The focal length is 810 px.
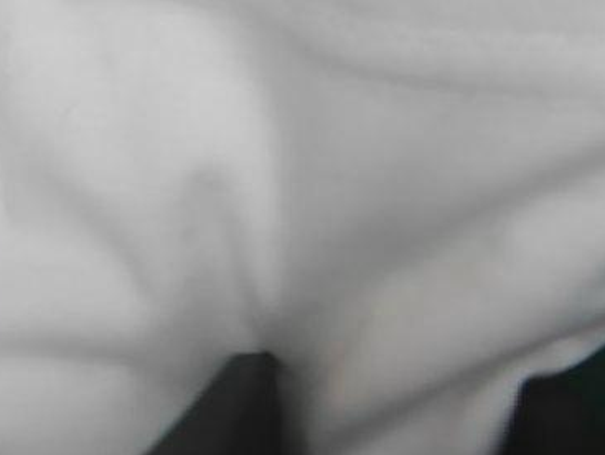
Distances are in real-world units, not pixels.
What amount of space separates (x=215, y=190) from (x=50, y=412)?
48mm

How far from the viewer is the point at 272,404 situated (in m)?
0.11

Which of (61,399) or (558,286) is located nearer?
(558,286)

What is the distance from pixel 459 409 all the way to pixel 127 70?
6.9 cm

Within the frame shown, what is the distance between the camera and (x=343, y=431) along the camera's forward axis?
110 mm

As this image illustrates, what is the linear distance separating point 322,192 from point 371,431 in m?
0.03

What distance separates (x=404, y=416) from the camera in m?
0.11

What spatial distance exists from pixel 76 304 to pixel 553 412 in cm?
7.6

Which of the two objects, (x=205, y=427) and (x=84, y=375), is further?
(x=84, y=375)

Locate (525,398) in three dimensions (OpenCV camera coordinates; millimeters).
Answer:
(28, 21, 101)

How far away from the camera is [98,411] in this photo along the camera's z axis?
0.14 metres

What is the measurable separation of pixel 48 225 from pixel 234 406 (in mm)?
50

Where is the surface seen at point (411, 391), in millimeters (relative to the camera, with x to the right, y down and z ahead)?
(14, 21, 105)

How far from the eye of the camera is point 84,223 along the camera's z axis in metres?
0.13

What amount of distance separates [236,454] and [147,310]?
4.2 centimetres

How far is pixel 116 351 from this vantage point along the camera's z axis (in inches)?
5.26

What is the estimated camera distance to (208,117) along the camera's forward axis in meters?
0.12

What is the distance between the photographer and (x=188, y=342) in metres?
0.13

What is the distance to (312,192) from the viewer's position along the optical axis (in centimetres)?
11.3

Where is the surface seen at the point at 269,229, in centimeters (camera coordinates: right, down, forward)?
(-0.5, 0.0, 11.7)
